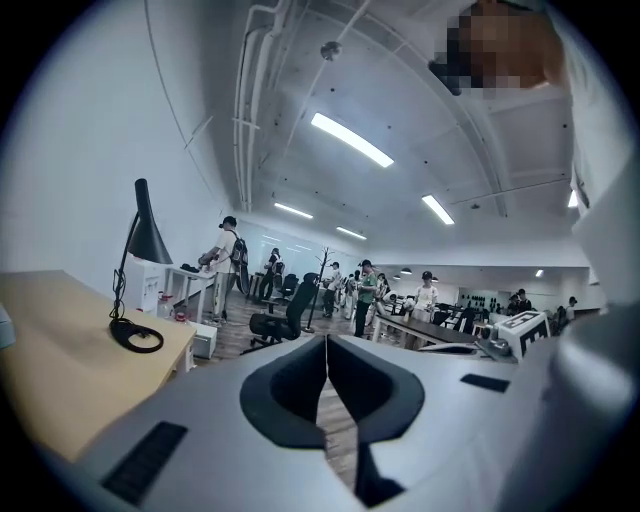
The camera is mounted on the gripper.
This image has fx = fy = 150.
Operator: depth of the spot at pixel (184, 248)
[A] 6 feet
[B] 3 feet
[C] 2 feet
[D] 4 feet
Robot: [A] 6 feet
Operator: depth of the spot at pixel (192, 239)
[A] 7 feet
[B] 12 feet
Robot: [A] 7 feet
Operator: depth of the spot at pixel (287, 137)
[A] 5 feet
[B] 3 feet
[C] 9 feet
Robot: [C] 9 feet
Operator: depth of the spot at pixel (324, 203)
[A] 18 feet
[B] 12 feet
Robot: [A] 18 feet
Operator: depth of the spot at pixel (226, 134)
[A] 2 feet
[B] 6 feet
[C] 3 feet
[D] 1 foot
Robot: [B] 6 feet
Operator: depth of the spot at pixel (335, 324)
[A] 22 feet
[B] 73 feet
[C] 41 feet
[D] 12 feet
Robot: [D] 12 feet
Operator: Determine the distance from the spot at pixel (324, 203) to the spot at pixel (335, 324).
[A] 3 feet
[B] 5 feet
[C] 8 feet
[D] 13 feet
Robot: [D] 13 feet
